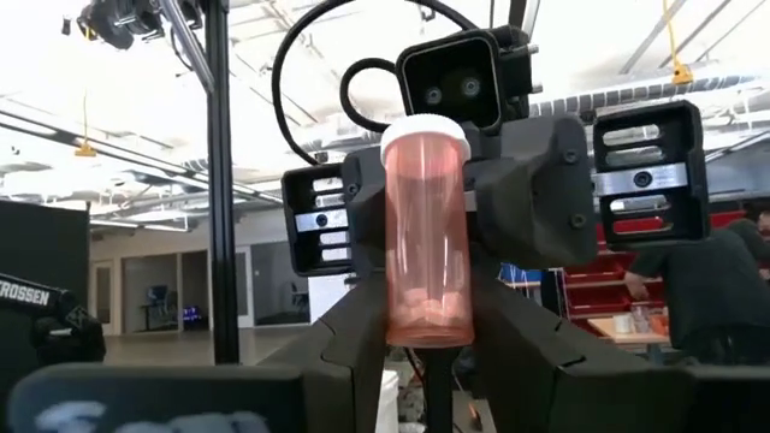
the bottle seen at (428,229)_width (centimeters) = 2.2
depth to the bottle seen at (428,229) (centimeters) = 10.2
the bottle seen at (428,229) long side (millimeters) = 62
